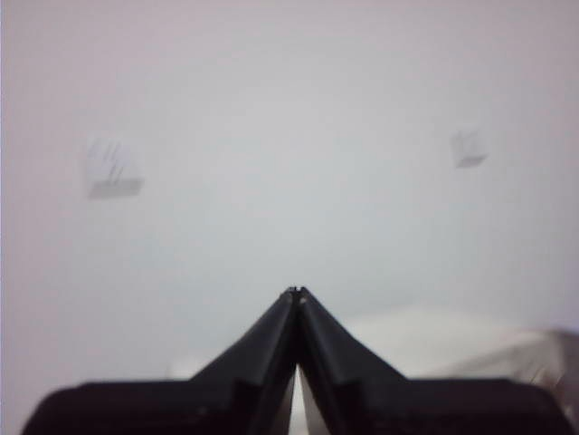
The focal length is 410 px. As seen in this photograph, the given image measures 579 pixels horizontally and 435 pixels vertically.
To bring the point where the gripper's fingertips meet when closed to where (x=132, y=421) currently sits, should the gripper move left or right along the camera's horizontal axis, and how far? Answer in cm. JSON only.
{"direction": "left", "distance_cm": 2.2}

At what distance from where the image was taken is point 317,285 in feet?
2.600

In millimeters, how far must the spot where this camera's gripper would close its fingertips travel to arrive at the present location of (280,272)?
647

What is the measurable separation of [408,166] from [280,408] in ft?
2.790

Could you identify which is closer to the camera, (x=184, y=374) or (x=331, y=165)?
(x=184, y=374)

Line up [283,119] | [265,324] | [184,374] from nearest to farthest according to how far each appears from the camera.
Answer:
[265,324]
[184,374]
[283,119]

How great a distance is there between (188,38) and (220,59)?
63 mm

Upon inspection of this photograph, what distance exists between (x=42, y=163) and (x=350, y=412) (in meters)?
0.693

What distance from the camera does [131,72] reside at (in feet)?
2.261

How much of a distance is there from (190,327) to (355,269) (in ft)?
1.099

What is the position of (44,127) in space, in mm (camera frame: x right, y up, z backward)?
(-382, 138, -627)

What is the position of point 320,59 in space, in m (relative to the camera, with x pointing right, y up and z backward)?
(0.050, 0.324, -0.841)

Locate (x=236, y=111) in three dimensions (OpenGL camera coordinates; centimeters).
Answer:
(-11.1, 19.8, -76.2)

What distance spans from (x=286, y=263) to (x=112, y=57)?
45.9cm

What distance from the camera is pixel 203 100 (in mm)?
738

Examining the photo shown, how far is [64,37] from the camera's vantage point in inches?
25.61

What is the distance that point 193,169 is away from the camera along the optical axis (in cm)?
71.9

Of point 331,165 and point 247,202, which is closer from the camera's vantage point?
point 247,202

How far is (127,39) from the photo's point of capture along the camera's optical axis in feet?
2.270

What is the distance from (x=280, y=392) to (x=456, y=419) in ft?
0.160

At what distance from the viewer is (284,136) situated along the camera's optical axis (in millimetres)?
796

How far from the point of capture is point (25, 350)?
591 millimetres

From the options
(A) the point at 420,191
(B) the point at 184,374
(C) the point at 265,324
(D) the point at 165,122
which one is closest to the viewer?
(C) the point at 265,324

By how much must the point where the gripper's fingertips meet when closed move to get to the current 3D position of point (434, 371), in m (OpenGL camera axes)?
(0.137, -0.123, -0.288)

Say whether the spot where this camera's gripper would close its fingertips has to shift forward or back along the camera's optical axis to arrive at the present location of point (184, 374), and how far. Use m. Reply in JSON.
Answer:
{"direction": "forward", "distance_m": 0.441}

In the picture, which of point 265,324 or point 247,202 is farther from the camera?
point 247,202

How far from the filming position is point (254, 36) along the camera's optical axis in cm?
79.1
